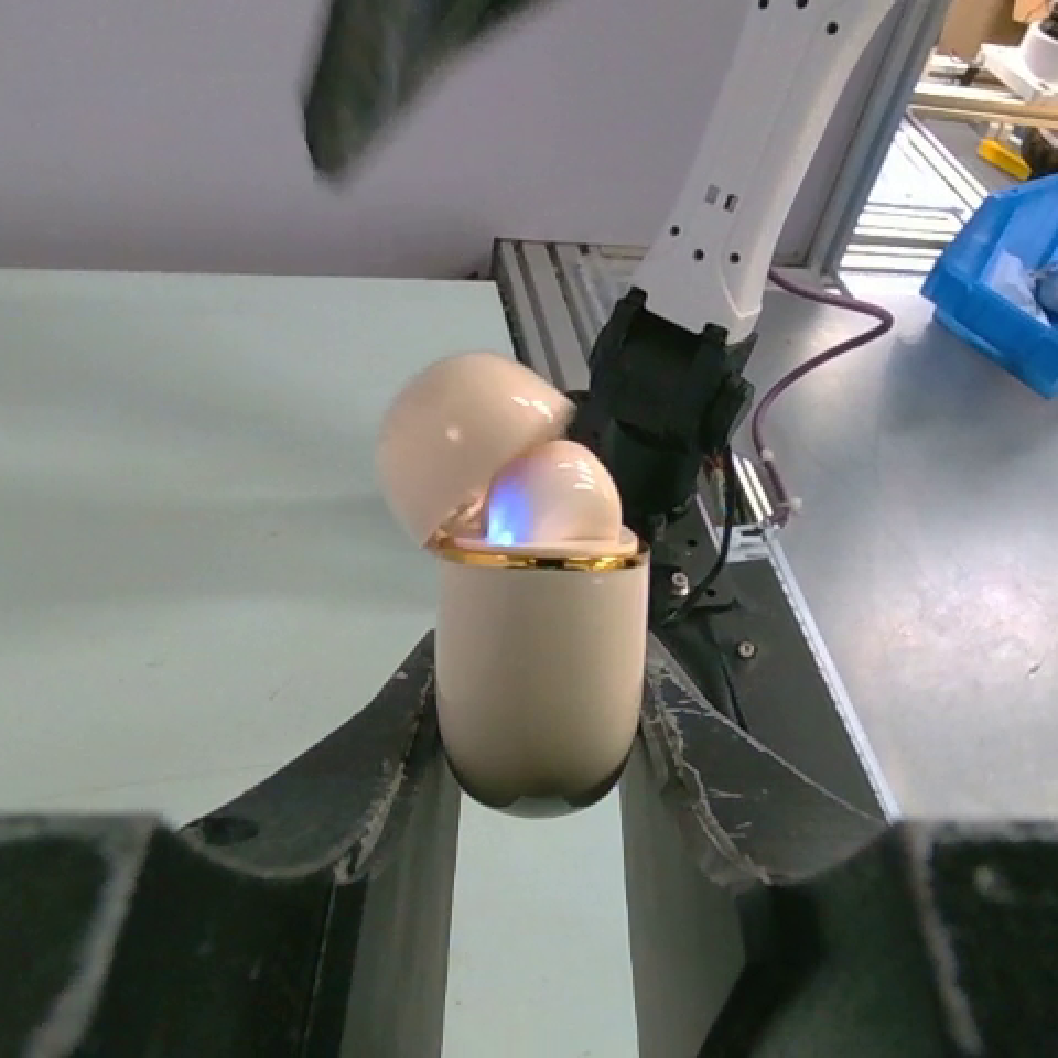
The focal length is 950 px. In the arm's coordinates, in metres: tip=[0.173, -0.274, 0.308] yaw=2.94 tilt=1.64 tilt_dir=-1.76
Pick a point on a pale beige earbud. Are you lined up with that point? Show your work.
Pale beige earbud: at (563, 494)
Spot straight below the gripper: below the image
Error right in the image: about -0.004 m
Error up in the image: about -0.018 m (measured parallel to the ground, though from here the point appears above the landing spot)
Image right, in the arm's axes = (cos(yaw), sin(yaw)) = (cos(2.94), sin(2.94)) = (-0.980, 0.200)
Image up, in the arm's axes = (-sin(yaw), cos(yaw)) = (-0.200, -0.980)
Move = error right * image right + error up * image up = -0.004 * (-0.980, 0.200) + (-0.018) * (-0.200, -0.980) = (0.008, 0.017) m
Target = tip + move = (0.173, -0.274) + (0.008, 0.017) = (0.181, -0.257) m
Distance to move = sqrt(0.008^2 + 0.017^2) = 0.019 m
Lined up (within 0.02 m)? 0.019 < 0.02, so yes
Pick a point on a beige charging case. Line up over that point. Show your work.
Beige charging case: at (538, 662)
Spot straight below the gripper: below the image
Error right in the image: about -0.006 m
Error up in the image: about -0.035 m (measured parallel to the ground, though from here the point appears above the landing spot)
Image right, in the arm's axes = (cos(yaw), sin(yaw)) = (cos(2.94), sin(2.94)) = (-0.980, 0.200)
Image up, in the arm's axes = (-sin(yaw), cos(yaw)) = (-0.200, -0.980)
Move = error right * image right + error up * image up = -0.006 * (-0.980, 0.200) + (-0.035) * (-0.200, -0.980) = (0.013, 0.033) m
Target = tip + move = (0.173, -0.274) + (0.013, 0.033) = (0.186, -0.241) m
Distance to move = sqrt(0.013^2 + 0.033^2) = 0.035 m
Lined up before moving (within 0.02 m)? 0.035 >= 0.02, so no
